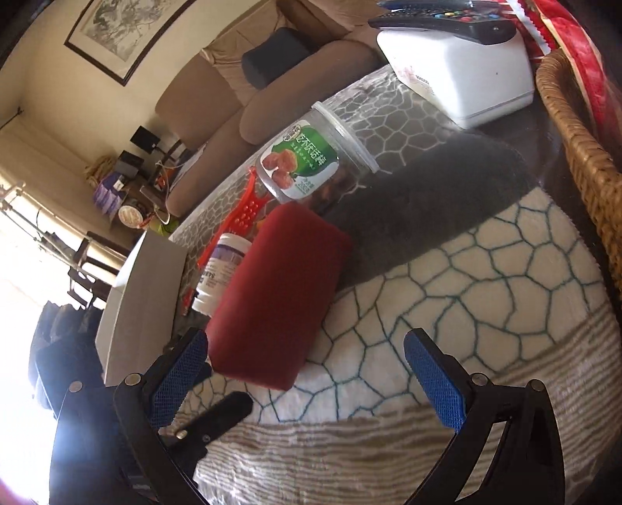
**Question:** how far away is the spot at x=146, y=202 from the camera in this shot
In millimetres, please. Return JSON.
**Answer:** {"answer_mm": 1578}

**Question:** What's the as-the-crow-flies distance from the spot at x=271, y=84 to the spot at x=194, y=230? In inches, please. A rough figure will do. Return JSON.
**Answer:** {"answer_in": 33}

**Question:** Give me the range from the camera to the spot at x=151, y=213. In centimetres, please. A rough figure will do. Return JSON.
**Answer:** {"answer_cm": 130}

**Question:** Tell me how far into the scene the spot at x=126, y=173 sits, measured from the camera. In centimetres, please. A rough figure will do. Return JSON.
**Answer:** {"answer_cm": 143}

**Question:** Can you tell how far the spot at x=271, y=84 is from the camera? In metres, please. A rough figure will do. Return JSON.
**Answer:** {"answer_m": 0.89}

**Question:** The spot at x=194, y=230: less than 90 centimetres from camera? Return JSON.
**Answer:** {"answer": true}

